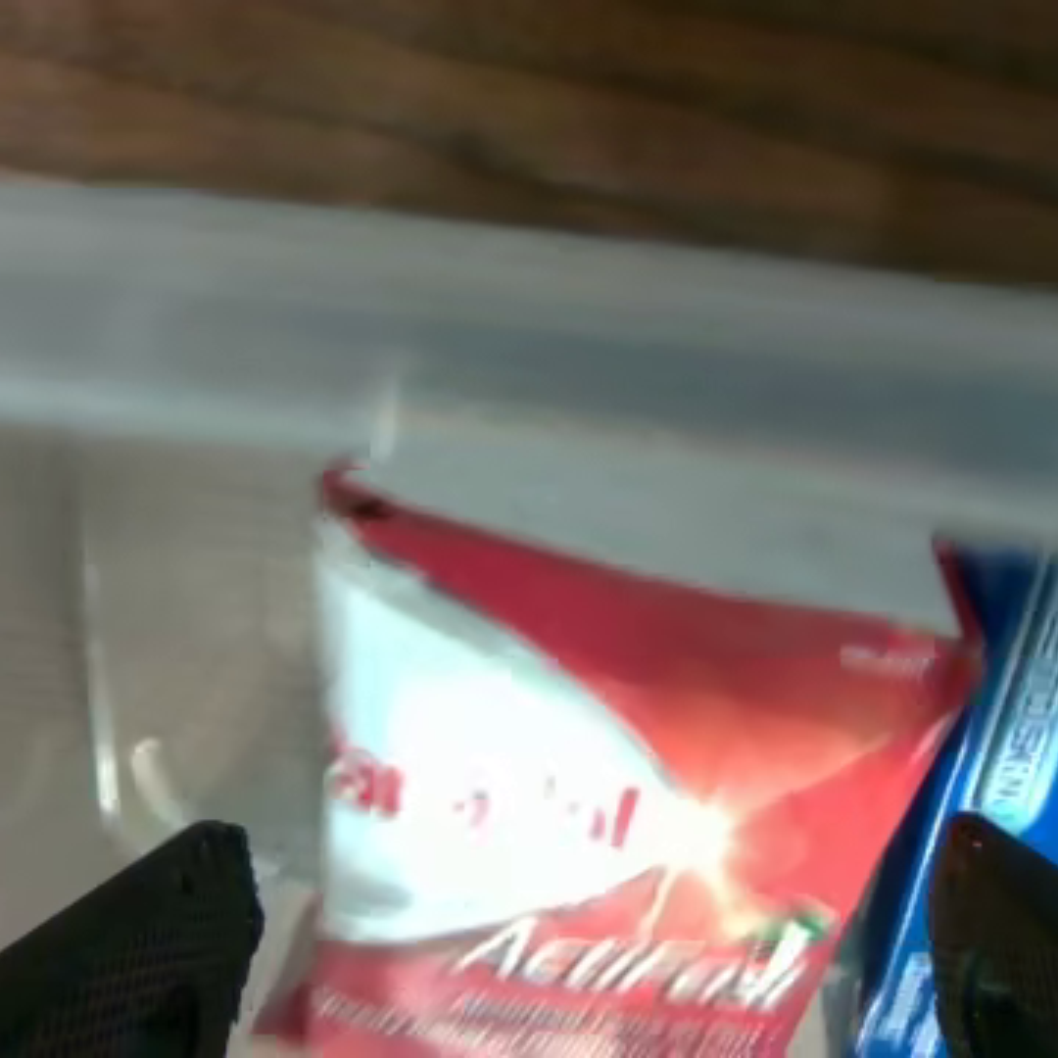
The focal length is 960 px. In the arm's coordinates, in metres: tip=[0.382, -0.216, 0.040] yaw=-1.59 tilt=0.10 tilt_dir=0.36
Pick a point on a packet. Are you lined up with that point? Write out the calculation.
Packet: at (633, 747)
Going straight down, the gripper lands at: (559, 834)
Gap right in the picture ≈ 0.008 m
Gap up in the picture ≈ 0.011 m
Picture right, in the arm's axes = (cos(yaw), sin(yaw)) = (cos(-1.59), sin(-1.59)) = (-0.019, -1.000)
Picture up, in the arm's axes = (-sin(yaw), cos(yaw)) = (1.000, -0.019)
Move = gap right × picture right + gap up × picture up = 0.008 × (-0.019, -1.000) + 0.011 × (1.000, -0.019) = (0.011, -0.008) m
Target = tip + move = (0.382, -0.216) + (0.011, -0.008) = (0.393, -0.224) m
Distance to move = √(0.011² + (-0.008)²) = 0.014 m
Lined up (within 0.02 m)? 0.014 < 0.02, so yes
